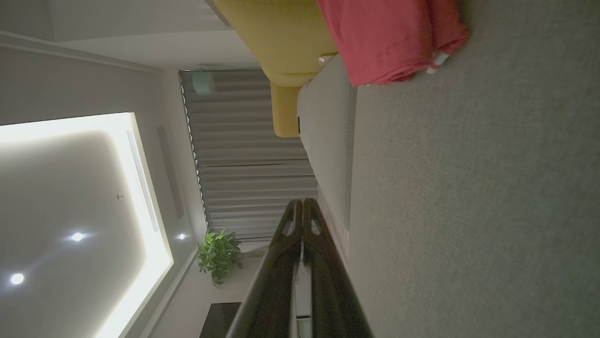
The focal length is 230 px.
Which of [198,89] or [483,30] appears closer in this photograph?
[483,30]

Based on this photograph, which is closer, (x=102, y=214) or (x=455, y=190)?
(x=455, y=190)

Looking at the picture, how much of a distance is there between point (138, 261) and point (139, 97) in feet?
6.791

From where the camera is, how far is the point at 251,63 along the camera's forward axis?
9.912ft

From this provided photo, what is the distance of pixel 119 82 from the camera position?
2.572 metres

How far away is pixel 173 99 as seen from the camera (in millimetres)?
3540

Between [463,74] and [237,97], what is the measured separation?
12.685 ft

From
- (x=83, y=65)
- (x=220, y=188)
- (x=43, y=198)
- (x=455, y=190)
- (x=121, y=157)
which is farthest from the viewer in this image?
(x=220, y=188)

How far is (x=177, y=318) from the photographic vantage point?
9.216ft

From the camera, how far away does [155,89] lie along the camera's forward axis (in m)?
3.319

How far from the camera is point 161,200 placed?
337.7 cm

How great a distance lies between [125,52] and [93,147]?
3.134 feet

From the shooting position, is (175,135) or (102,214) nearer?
(102,214)

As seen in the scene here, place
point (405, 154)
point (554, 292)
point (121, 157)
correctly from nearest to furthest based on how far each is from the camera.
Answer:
point (554, 292), point (405, 154), point (121, 157)

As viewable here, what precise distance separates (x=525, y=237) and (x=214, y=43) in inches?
93.84

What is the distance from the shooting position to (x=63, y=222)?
1.802 metres

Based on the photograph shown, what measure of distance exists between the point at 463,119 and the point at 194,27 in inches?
78.30

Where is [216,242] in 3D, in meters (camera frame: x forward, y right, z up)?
(3.614, -1.318, -0.871)

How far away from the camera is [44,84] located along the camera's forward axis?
170.6cm

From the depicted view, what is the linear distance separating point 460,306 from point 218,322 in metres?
3.169

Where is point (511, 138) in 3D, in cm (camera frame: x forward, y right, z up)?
(11.6, 11.0, 2.5)

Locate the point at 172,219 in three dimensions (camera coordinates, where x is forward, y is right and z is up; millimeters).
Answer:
(3613, -2017, -505)

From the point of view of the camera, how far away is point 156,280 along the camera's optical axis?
298.7cm
